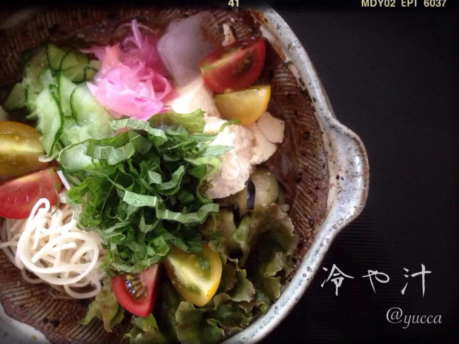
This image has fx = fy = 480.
[INFO] the tomato wedge at (x=234, y=65) est. width (inches): 1
[INFO] depth at the sliced cucumber pile at (x=51, y=67) (inches): 9
[INFO] true width of the yellow cherry tomato half at (x=194, y=274) (inches): 1
